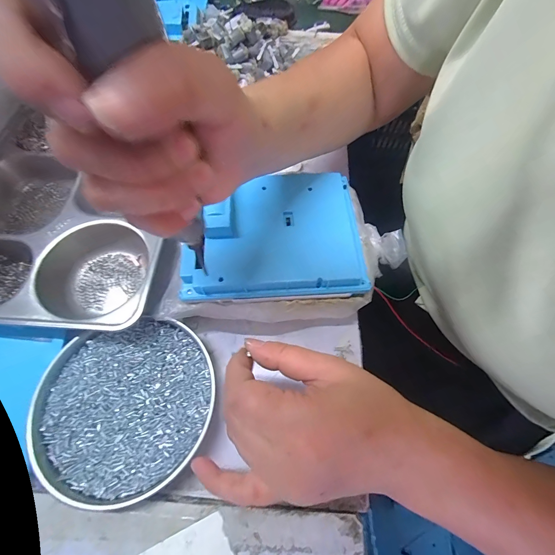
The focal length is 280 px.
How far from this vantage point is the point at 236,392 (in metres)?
0.155

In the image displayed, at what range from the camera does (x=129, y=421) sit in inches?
8.99

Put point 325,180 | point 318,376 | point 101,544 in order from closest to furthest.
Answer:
point 318,376
point 101,544
point 325,180

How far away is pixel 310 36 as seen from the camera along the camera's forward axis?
481 mm

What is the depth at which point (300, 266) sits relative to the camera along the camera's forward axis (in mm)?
243

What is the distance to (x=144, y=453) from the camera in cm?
21.6

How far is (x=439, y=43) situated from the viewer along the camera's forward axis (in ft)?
0.672

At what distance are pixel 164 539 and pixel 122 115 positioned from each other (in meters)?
0.261

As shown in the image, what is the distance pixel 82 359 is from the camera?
0.791 ft

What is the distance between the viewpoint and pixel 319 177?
11.13 inches

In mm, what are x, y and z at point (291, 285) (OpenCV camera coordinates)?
(11, 7, 238)

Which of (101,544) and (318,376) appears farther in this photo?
(101,544)

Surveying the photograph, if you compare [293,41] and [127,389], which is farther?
[293,41]

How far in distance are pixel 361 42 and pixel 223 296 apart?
25.5 cm

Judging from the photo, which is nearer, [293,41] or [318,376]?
[318,376]

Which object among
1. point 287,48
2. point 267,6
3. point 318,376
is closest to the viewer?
point 318,376

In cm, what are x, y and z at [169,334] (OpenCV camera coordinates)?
(-9.8, 5.1, 25.7)

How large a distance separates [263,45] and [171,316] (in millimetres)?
447

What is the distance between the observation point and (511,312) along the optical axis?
179mm

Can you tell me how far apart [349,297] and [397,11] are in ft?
0.731

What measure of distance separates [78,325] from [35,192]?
212mm

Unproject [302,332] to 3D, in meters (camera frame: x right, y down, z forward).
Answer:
(0.024, 0.053, 0.273)

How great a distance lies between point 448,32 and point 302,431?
0.274 m
